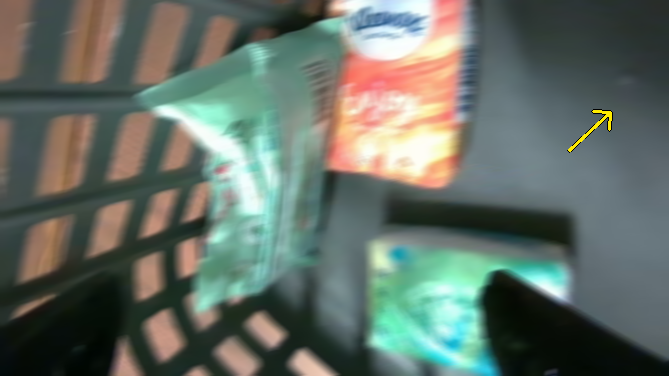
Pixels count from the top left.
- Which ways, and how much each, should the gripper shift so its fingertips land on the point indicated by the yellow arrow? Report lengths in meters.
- 0.117 metres right, 0.019 metres up, 0.071 metres forward
